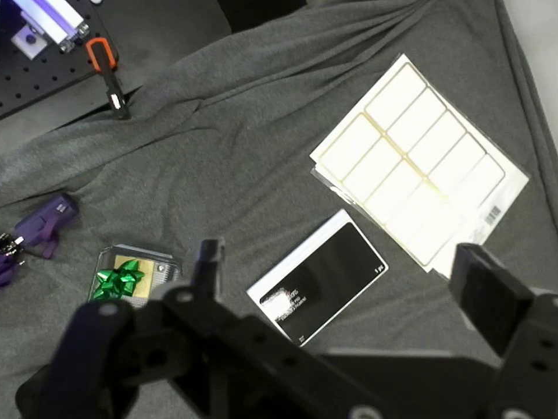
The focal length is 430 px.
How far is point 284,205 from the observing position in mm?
653

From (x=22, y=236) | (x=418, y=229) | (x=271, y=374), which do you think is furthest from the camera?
(x=418, y=229)

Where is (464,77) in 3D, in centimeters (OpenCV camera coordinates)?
(30.2, -21.5, 71.0)

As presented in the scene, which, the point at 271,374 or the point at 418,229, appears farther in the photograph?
the point at 418,229

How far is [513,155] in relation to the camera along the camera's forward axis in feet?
2.444

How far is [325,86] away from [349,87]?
39 millimetres

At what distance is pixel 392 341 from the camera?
2.361ft

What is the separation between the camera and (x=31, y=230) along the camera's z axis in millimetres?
544

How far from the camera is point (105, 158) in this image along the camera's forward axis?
57.6 centimetres

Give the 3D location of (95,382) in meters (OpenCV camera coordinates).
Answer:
(-0.036, 0.034, 0.082)

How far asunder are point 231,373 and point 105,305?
3.7 cm

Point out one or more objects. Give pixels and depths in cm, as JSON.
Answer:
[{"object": "black-and-white package", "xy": [324, 280], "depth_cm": 67.1}]

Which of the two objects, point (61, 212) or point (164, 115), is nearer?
point (61, 212)

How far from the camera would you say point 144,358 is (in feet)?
0.361

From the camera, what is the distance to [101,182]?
0.582 meters

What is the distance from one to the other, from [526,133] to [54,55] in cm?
74.7

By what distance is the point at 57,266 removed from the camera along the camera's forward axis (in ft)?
1.903

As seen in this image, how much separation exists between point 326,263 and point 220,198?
7.67 inches
